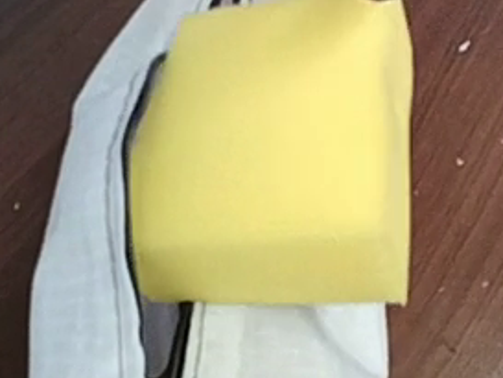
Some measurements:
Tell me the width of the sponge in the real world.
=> A gripper closing on the sponge needs an opening of about 6.9 cm.
